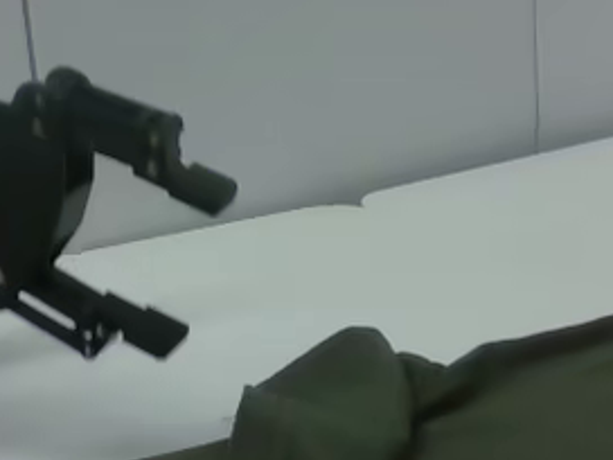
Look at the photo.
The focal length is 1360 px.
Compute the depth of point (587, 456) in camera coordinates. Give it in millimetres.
~500 mm
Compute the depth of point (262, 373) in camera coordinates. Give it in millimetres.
~624 mm
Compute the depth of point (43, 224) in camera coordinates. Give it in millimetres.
~497 mm
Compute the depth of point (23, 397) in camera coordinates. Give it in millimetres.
~617 mm
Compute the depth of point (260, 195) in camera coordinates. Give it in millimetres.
~929 mm
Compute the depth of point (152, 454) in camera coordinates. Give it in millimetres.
~545 mm
